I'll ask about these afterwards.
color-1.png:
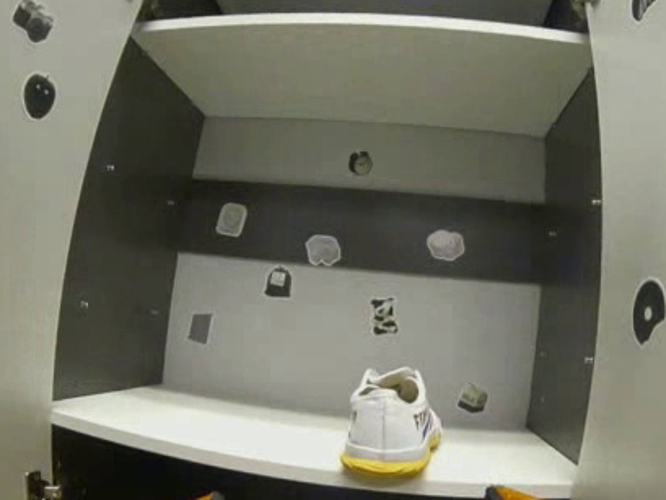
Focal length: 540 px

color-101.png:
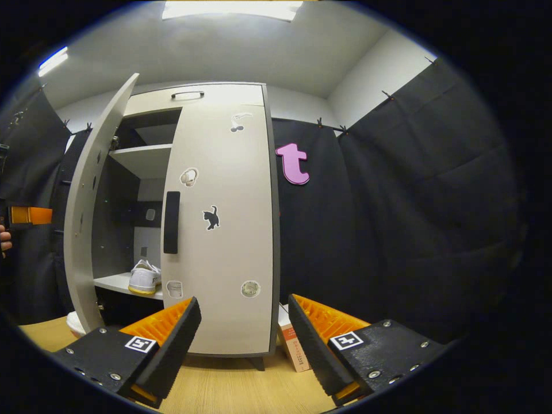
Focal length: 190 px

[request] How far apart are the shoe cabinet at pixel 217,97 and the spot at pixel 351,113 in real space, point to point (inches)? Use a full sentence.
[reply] From the shoe cabinet at pixel 217,97 to the spot at pixel 351,113 it is 61.7in.
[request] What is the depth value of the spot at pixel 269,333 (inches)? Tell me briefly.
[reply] The depth of the spot at pixel 269,333 is 13.5in.
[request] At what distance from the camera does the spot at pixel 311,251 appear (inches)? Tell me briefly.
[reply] The spot at pixel 311,251 sits 35.2in from the camera.
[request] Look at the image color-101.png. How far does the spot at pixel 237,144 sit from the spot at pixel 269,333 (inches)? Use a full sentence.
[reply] The spot at pixel 269,333 and the spot at pixel 237,144 sit about 21.1in from each other.
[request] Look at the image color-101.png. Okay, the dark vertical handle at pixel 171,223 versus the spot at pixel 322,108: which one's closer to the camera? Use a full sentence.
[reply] When the dark vertical handle at pixel 171,223 and the spot at pixel 322,108 are compared by distance to the camera, the closer is the dark vertical handle at pixel 171,223.
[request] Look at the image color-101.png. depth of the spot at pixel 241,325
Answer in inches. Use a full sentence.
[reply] The distance from the camera to the spot at pixel 241,325 is 13.1in.
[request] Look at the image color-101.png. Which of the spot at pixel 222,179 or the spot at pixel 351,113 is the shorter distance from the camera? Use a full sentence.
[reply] Of the spot at pixel 222,179 and the spot at pixel 351,113, the one in front from the camera's view is the spot at pixel 222,179.
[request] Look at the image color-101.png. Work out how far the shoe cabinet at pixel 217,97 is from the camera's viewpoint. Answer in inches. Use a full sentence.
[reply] As far as I can tell, the shoe cabinet at pixel 217,97 is 18.8in from the camera.
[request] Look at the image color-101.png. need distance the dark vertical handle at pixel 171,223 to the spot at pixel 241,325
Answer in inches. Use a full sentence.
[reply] The dark vertical handle at pixel 171,223 and the spot at pixel 241,325 are 12.0in apart.
